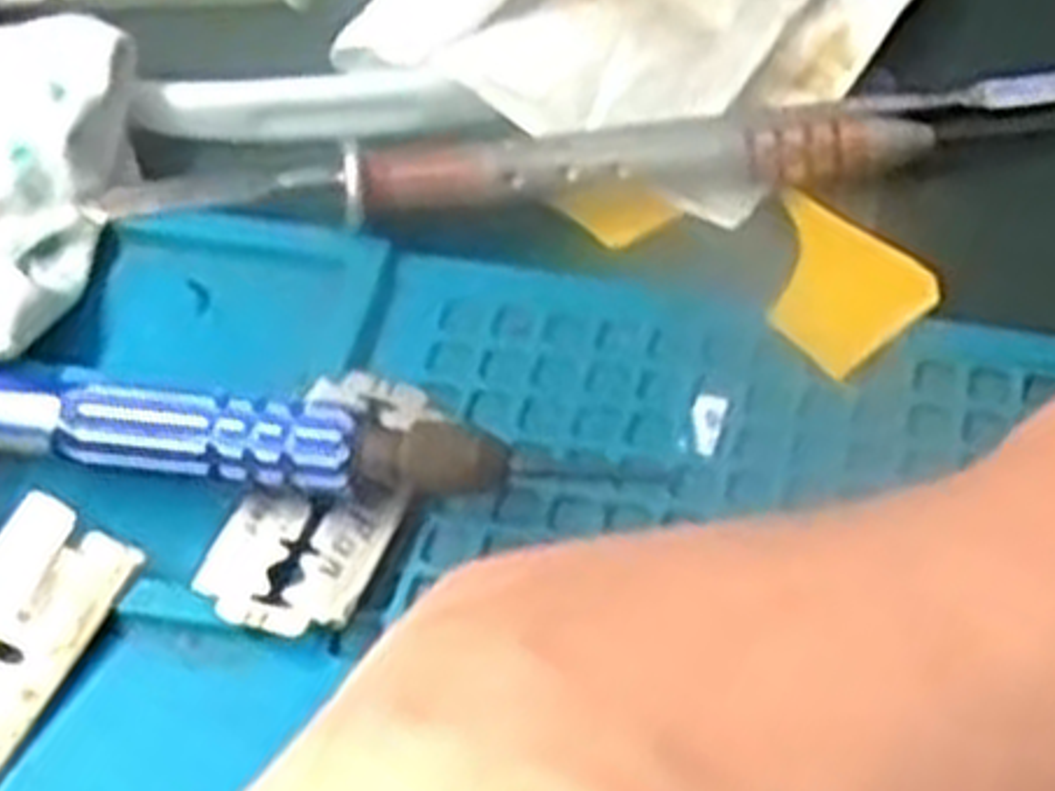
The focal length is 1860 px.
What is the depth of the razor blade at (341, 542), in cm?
25.6
